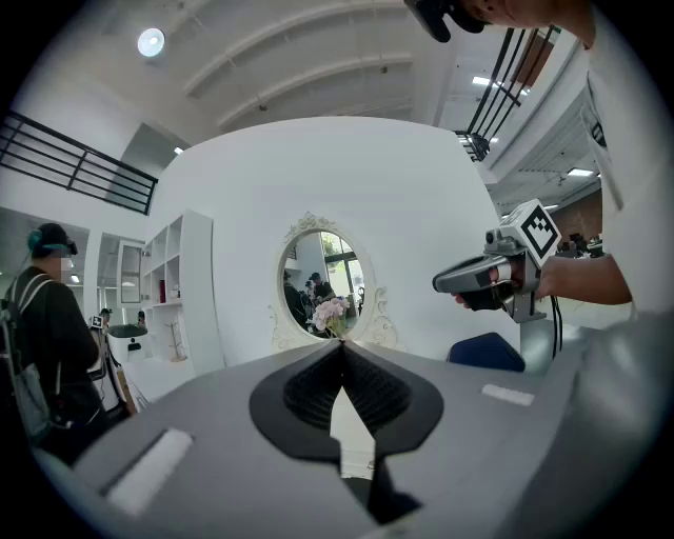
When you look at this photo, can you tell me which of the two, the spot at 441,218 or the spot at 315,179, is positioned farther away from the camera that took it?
The spot at 315,179

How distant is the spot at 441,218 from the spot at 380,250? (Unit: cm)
34.8 cm

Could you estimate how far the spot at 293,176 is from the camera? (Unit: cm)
88.1 cm

